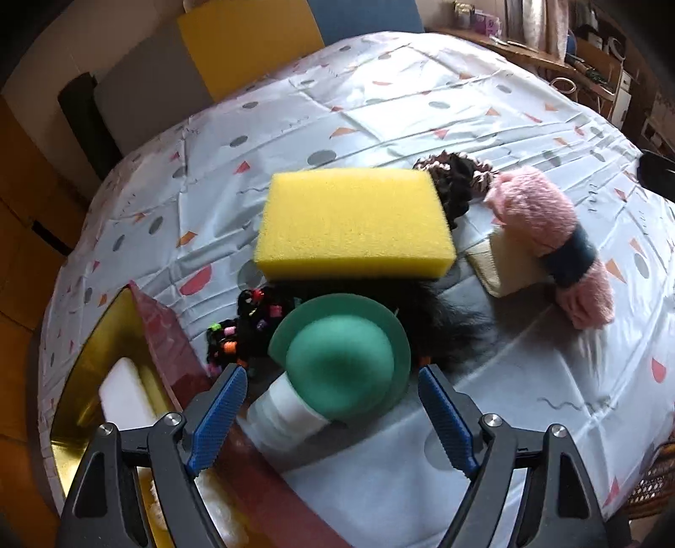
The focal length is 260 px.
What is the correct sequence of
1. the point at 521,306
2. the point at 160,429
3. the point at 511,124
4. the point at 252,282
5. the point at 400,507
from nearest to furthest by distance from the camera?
the point at 160,429
the point at 400,507
the point at 521,306
the point at 252,282
the point at 511,124

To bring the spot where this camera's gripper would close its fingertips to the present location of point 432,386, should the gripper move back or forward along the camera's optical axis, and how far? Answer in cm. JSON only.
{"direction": "back", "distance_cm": 3.7}

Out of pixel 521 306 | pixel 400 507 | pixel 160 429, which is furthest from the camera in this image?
pixel 521 306

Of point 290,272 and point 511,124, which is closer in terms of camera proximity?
point 290,272

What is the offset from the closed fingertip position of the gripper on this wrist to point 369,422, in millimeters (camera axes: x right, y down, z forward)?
(22, 38, 3)

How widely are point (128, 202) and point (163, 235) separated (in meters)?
0.20

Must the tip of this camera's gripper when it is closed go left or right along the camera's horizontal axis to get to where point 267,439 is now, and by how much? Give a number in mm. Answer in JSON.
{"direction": "left", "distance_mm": 33}

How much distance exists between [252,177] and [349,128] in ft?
0.43

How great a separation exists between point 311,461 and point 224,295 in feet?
0.46

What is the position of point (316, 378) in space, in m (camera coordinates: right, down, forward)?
(-0.007, 0.039, 0.115)

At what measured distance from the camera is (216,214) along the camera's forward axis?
9.51 inches

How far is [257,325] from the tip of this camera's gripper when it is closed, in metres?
0.05

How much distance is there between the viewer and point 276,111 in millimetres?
344

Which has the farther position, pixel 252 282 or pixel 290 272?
pixel 252 282

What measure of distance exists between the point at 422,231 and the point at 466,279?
0.06 m

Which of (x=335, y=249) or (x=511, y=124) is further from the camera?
(x=511, y=124)

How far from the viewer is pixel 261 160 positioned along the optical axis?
270 mm

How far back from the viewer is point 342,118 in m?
0.28

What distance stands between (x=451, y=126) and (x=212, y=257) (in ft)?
1.00

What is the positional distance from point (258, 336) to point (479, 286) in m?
0.14

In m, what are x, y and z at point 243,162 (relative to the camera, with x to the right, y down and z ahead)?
(-0.110, -0.164, 0.280)

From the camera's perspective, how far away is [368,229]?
0.417ft

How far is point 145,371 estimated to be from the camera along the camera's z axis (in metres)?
0.18

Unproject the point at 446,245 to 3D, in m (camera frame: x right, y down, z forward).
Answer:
(0.059, -0.025, 0.123)

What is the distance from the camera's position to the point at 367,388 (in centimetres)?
11.7

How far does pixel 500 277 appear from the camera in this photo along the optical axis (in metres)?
0.14

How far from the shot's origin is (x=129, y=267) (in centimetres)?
25.3
